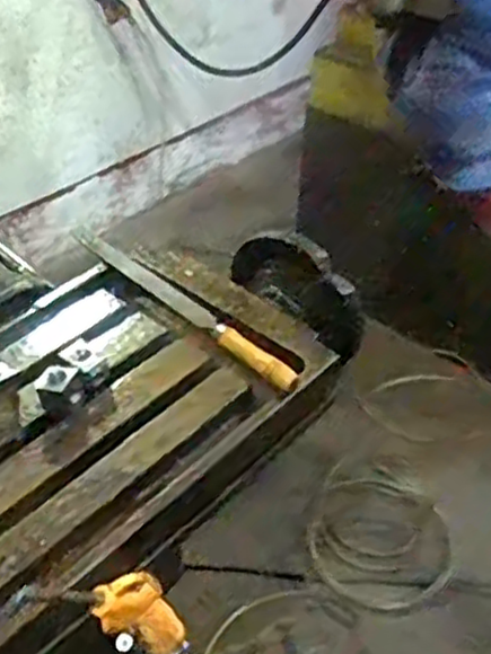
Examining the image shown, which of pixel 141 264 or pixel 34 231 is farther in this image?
pixel 34 231

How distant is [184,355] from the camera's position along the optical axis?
67.3 cm

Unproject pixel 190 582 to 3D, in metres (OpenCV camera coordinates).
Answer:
(-0.102, 0.467, 1.485)

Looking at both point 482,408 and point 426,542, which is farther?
point 482,408

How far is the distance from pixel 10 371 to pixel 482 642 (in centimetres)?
115.3

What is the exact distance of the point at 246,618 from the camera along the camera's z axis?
1.39 m

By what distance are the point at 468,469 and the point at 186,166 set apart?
1.23 metres

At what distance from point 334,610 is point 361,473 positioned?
333 millimetres

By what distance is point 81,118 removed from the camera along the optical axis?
2072 mm

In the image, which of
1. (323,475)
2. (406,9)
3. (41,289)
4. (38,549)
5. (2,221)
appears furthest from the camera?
(2,221)

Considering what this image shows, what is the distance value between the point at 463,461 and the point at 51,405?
1.37 meters

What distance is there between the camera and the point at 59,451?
0.60 metres

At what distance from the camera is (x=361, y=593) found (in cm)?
149.0

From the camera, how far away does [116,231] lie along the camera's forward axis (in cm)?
241.0

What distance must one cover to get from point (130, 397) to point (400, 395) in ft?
4.16

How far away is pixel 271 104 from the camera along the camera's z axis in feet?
8.48

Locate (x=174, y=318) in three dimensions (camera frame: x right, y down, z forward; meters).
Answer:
(-0.064, -0.008, 0.722)

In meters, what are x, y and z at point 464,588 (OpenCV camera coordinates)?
(0.397, 0.475, 1.516)

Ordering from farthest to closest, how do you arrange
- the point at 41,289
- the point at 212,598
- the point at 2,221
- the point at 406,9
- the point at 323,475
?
the point at 2,221, the point at 323,475, the point at 212,598, the point at 41,289, the point at 406,9

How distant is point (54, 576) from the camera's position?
1.760 feet

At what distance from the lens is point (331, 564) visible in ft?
5.00

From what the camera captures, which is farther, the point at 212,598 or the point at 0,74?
the point at 0,74

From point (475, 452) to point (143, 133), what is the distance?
1.21 m
